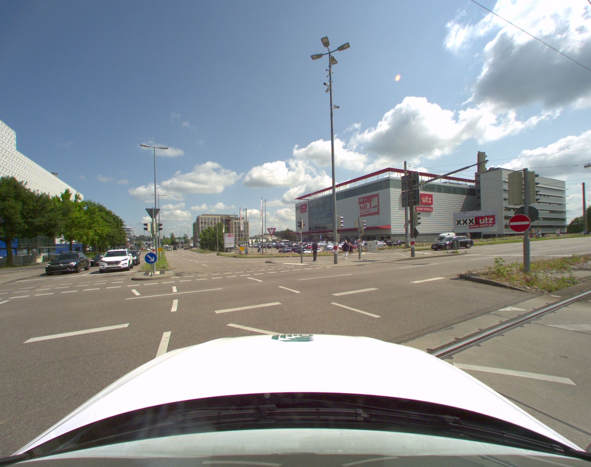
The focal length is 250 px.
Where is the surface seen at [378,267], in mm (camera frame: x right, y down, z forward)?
(4241, 1733, 13139)

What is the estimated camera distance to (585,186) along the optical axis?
58.2 metres

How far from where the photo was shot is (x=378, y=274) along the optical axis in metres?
10.5

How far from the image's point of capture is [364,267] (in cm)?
1348

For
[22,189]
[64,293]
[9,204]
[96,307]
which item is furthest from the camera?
[22,189]

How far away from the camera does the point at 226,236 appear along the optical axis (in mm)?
77849

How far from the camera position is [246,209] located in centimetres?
5485

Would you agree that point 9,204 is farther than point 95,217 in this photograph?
No

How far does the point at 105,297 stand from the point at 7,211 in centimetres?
3389

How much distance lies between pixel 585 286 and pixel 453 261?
7613 mm

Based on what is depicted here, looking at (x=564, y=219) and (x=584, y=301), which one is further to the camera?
(x=564, y=219)

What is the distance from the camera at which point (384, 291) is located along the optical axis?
23.1ft

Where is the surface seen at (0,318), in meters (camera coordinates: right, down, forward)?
(-7.07, 2.02, 5.86)

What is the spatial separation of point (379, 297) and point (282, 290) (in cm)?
293

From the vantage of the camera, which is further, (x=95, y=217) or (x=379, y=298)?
(x=95, y=217)

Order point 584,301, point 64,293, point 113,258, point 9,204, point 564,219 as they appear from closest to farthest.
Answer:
point 584,301 < point 564,219 < point 64,293 < point 113,258 < point 9,204

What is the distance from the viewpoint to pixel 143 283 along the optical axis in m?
11.4

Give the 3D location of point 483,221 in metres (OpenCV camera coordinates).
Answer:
(36.19, -2.31, 50.13)

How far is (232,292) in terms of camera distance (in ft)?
26.0

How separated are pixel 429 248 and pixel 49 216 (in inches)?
1886

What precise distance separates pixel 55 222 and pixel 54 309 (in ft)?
112

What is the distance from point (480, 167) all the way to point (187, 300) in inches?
656

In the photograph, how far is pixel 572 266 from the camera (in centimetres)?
1067
